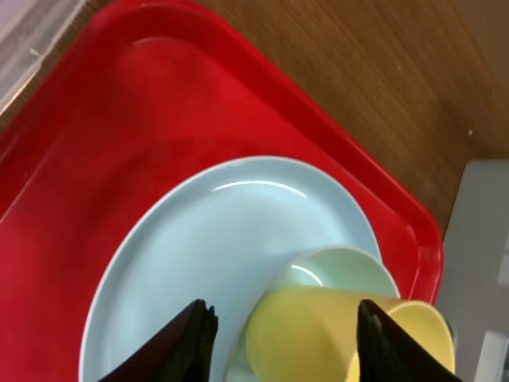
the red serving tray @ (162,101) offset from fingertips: Left 2.4 in, up 1.5 in and forward 4.2 in
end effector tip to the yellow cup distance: 2.2 in
